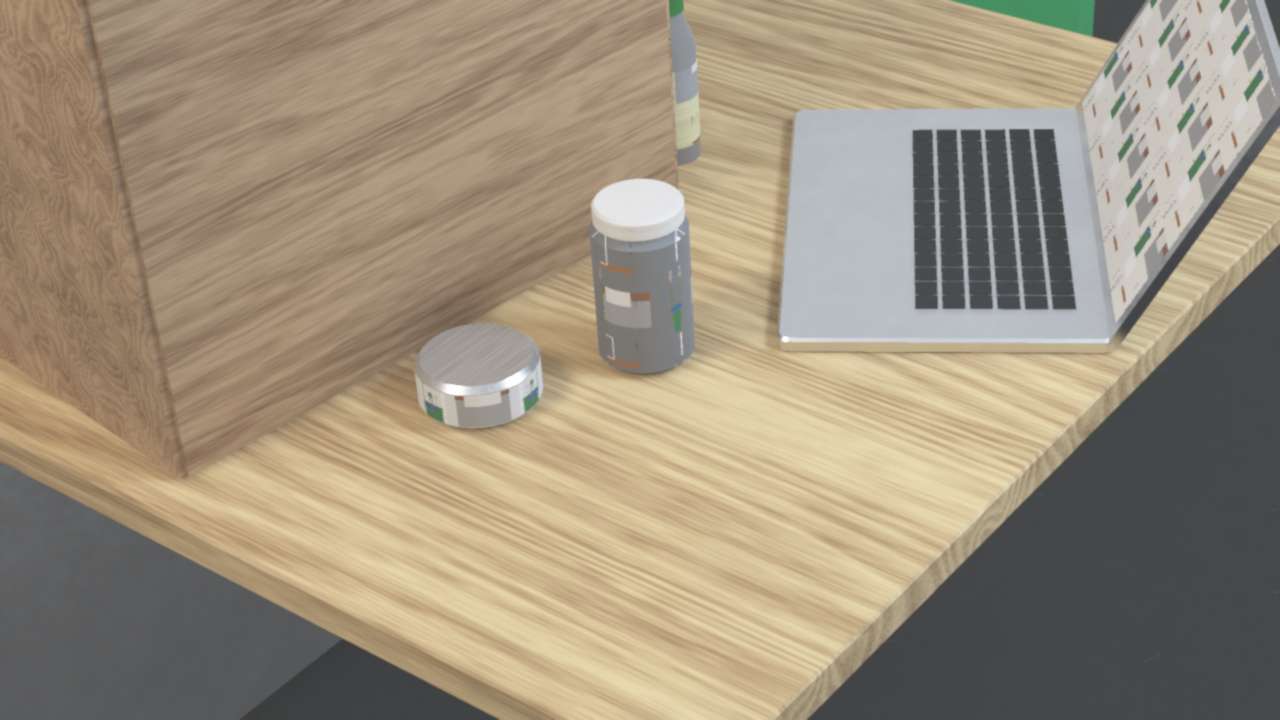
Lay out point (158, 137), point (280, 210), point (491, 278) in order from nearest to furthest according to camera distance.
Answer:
1. point (158, 137)
2. point (280, 210)
3. point (491, 278)

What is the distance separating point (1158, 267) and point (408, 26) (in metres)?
0.521

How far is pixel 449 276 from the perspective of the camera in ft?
5.157

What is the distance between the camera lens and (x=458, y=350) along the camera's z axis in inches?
59.57

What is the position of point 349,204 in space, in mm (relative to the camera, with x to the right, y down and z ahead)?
(-192, -103, 1479)

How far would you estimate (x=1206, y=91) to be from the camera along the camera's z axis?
1.540 m

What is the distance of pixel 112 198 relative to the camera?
1.355 meters

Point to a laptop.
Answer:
[1026,198]

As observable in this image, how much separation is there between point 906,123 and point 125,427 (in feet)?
2.214

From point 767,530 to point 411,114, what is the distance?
0.368m

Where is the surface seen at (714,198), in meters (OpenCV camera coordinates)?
(0.058, -0.125, 1.735)

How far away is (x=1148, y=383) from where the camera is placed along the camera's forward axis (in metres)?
3.065

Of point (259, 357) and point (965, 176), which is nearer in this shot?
point (259, 357)

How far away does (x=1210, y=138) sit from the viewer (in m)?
1.497

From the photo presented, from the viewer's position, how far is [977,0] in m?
3.814

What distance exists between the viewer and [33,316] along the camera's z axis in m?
1.524

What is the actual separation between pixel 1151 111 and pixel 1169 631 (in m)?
1.159

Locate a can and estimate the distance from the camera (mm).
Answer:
[478, 376], 1486 mm

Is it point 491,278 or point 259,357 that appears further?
point 491,278
